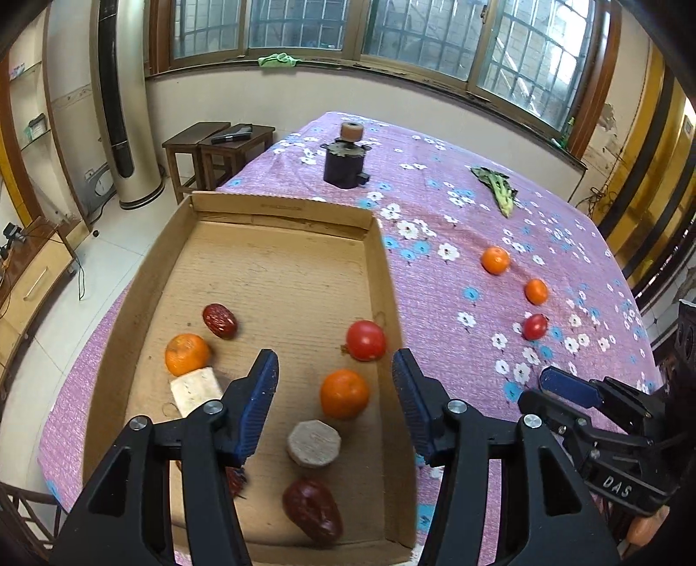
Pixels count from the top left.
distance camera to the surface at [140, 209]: 143.9 cm
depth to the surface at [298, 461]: 13.7 cm
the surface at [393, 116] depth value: 112.0 cm
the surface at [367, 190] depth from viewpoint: 37.4 cm
